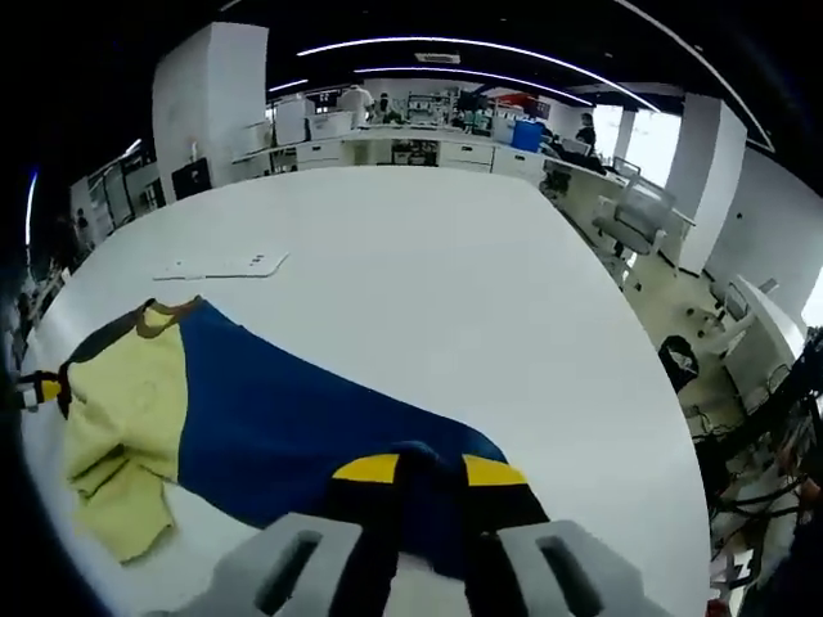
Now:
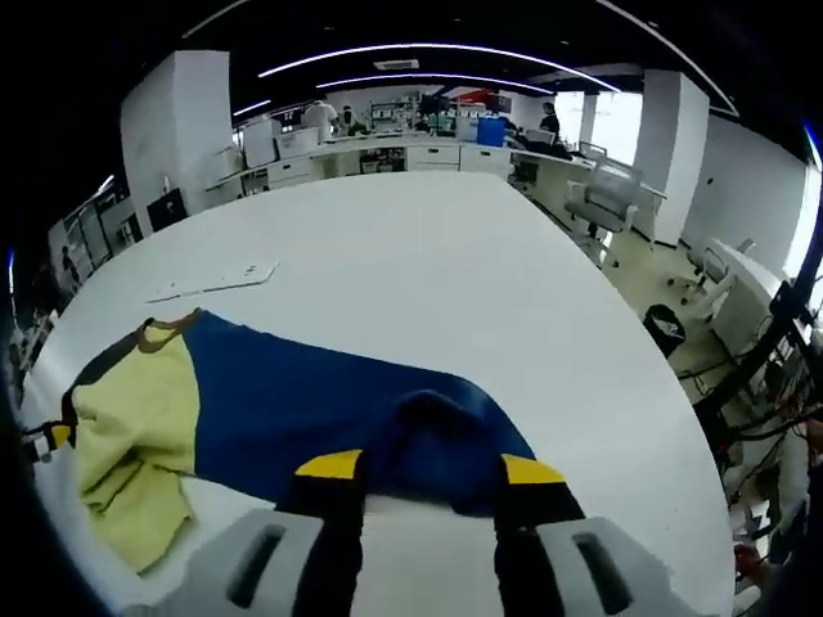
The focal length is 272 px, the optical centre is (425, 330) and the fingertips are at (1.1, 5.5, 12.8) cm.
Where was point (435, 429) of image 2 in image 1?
[419, 477]
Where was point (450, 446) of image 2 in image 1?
[431, 492]
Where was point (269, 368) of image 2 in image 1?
[259, 378]
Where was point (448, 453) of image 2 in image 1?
[428, 500]
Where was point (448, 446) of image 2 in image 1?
[429, 493]
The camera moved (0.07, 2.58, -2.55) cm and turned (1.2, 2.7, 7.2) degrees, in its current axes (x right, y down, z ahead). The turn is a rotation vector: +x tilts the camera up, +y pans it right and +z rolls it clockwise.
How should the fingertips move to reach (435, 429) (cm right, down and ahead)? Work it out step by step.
Match in image 1: (419, 477)
Lens distortion: too large to triangulate
Depth ≈ 15.8 cm
Right of the camera ≈ 0.6 cm
Down from the camera ≈ 6.1 cm
Offset = (right, down, depth) - fingertips = (0.6, 6.1, 15.8) - (1.1, 5.5, 12.8) = (-0.5, 0.6, 3.0) cm
Would closing now pinch that exact spot? no
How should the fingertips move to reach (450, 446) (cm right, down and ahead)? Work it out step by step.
Match in image 1: (431, 492)
Lens distortion: too large to triangulate
Depth ≈ 15.1 cm
Right of the camera ≈ 1.5 cm
Down from the camera ≈ 6.9 cm
Offset = (right, down, depth) - fingertips = (1.5, 6.9, 15.1) - (1.1, 5.5, 12.8) = (0.4, 1.4, 2.3) cm
Would closing now pinch that exact spot? no
